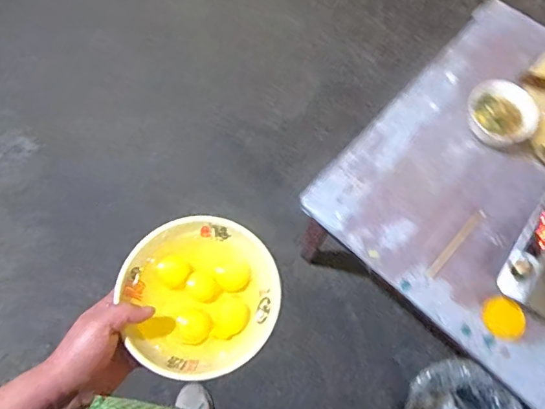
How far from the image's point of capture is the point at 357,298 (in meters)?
1.465

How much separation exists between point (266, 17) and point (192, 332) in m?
1.614

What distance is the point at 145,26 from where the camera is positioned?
189.6 cm

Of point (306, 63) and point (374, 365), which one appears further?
point (306, 63)

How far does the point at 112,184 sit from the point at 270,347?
765 mm

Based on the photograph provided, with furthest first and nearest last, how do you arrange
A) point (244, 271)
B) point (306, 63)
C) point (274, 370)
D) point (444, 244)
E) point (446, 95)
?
point (306, 63)
point (274, 370)
point (446, 95)
point (444, 244)
point (244, 271)

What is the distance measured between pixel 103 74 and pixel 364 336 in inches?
52.44

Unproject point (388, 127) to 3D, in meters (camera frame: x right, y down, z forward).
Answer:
(0.276, -0.184, 1.119)

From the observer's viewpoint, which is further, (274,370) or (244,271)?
(274,370)

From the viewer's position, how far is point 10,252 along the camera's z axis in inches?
61.64

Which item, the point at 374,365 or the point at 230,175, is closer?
the point at 374,365

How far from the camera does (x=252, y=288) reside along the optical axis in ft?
1.645

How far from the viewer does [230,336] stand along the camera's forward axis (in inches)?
19.24

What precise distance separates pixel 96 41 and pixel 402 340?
1.578 m

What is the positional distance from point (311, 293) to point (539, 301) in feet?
2.139

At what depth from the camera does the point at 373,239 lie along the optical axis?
3.383 ft

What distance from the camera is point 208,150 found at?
1.637 m

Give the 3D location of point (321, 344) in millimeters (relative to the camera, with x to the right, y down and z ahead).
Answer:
(150, 430, 1446)

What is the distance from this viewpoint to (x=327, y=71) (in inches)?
69.76

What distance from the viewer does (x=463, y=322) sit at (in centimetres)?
96.5

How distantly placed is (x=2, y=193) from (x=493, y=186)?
1.524 m

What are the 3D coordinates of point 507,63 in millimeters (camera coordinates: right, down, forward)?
(576, -344, 1153)

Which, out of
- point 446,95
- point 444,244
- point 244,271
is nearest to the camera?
point 244,271
